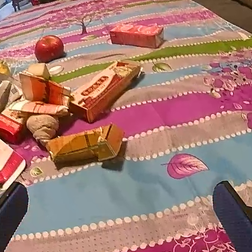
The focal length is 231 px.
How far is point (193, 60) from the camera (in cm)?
45.0
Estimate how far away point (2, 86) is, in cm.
36.9
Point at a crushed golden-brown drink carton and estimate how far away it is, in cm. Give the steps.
Location: (87, 148)
Endpoints: (50, 156), (122, 138)
Apparent span = √((122 − 50)² + (156 − 138)²) = 74 px
Real span ≈ 9.2 cm
Distance from the camera = focal length × real span ÷ apparent span = 231 × 9.2 ÷ 74 = 28.7 cm
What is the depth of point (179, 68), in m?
0.44
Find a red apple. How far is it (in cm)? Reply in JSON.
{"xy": [49, 48], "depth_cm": 54.3}
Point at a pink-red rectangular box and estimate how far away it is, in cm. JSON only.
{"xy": [136, 34], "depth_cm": 52.9}
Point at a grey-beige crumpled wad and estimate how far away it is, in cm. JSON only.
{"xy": [43, 126], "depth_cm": 31.0}
